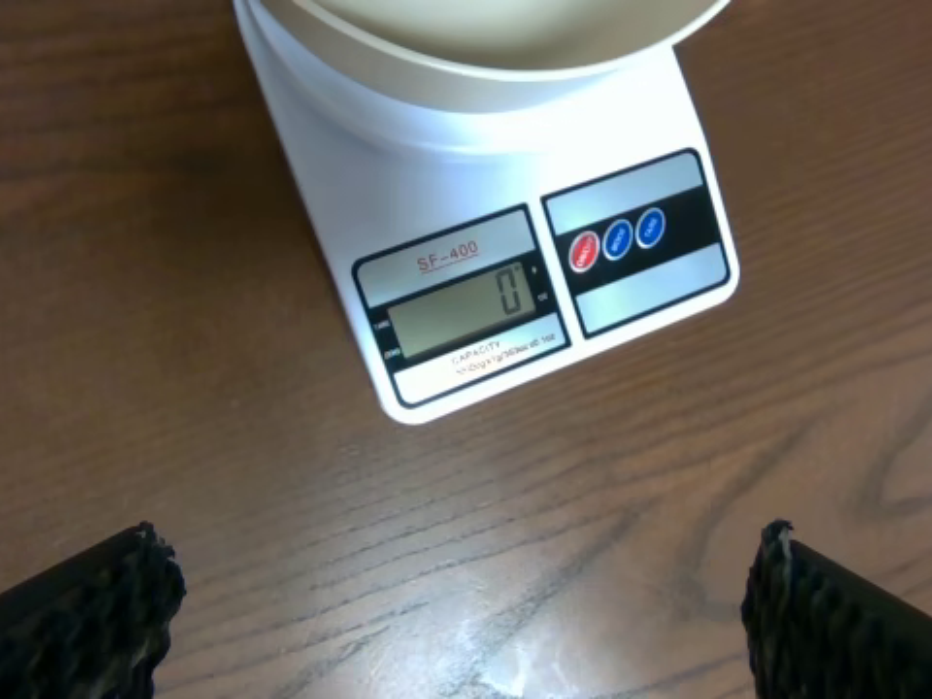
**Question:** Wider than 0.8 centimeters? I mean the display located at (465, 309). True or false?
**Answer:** true

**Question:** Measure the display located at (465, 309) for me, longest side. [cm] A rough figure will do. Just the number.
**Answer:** 5

